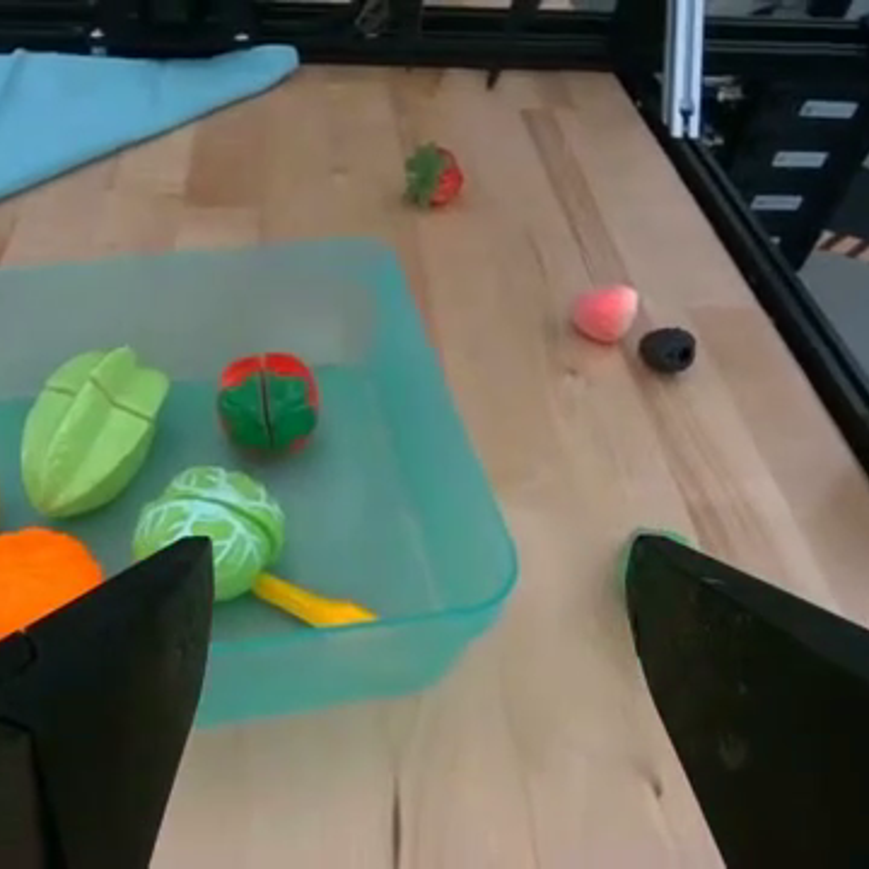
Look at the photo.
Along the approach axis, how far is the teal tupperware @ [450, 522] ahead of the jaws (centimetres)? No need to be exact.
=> around 16 cm
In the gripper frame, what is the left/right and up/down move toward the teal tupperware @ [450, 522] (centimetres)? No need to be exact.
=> 3 cm to the right, 7 cm down
